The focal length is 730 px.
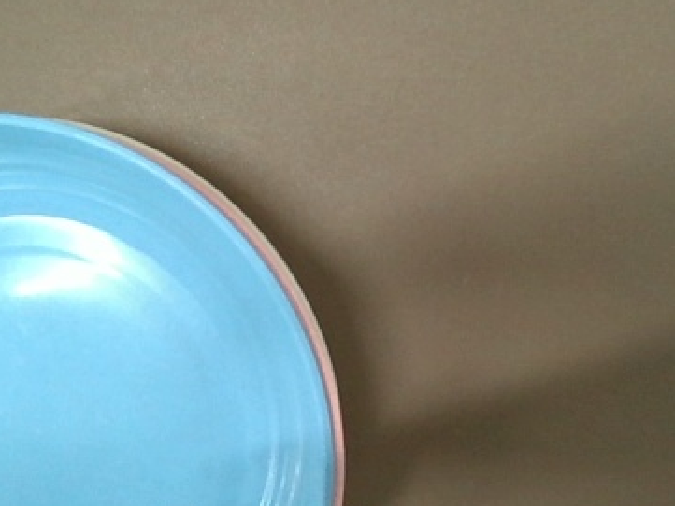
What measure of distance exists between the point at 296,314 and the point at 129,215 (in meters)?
0.057

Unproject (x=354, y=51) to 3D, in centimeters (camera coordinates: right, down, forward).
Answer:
(0.5, -6.3, 22.9)

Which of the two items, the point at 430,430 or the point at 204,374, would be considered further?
the point at 430,430

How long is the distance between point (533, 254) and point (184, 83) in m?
0.124

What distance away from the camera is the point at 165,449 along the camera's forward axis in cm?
22.2

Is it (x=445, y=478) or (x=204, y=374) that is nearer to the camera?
(x=204, y=374)

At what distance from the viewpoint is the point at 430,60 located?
0.747 ft

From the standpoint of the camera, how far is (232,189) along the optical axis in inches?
9.31

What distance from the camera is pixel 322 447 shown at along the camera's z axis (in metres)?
0.195

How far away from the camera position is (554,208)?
0.229 meters

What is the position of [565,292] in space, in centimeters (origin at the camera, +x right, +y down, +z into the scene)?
(7.2, 1.3, 23.1)

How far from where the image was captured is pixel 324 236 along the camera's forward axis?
0.773ft

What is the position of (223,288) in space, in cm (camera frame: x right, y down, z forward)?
(-3.3, 1.0, 20.9)

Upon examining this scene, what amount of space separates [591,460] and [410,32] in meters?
0.149

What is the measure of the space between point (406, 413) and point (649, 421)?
78 mm

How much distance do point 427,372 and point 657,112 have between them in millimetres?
107

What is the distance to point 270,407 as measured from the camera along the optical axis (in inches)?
8.15

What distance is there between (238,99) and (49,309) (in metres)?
0.089

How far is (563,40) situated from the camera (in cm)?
22.4

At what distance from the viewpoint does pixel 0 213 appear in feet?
0.663
